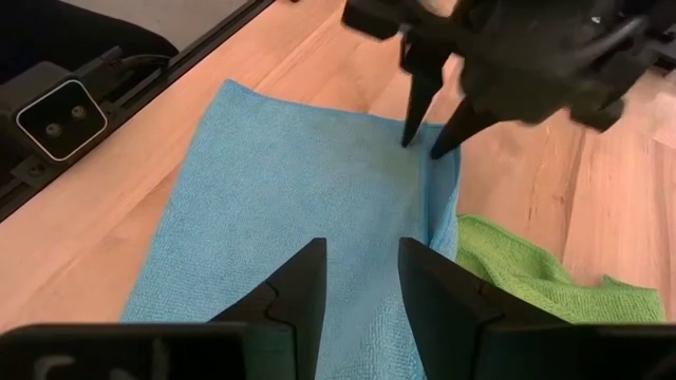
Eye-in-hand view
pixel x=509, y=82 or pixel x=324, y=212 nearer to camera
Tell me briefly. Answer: Pixel x=509, y=82, by the look of it.
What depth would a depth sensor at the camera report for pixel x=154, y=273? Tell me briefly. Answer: About 0.207m from the camera.
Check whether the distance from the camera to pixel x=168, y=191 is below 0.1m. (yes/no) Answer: No.
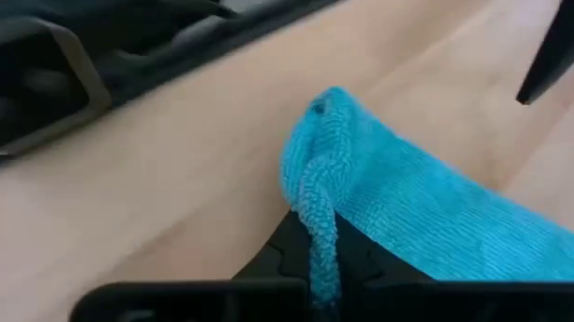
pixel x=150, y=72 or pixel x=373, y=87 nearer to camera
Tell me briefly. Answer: Pixel x=150, y=72, by the look of it.
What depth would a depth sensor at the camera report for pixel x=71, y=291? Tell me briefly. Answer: About 0.105m from the camera.
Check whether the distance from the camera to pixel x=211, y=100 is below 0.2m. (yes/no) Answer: Yes.
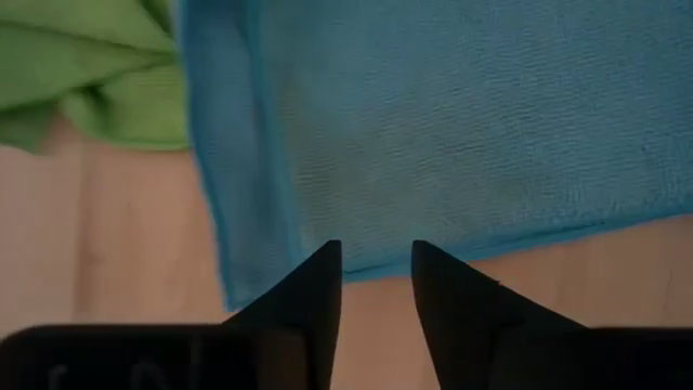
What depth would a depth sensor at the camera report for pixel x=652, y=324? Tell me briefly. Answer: About 0.127m from the camera.
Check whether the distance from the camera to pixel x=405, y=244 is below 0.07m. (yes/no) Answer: No.
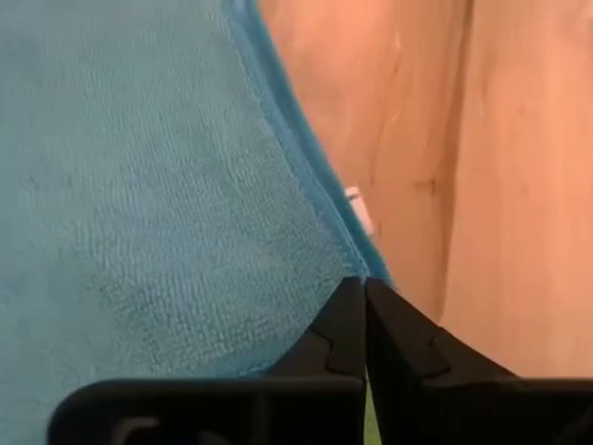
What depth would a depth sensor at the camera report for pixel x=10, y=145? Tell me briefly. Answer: About 0.147m from the camera.
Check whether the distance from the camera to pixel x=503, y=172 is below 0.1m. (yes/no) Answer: No.
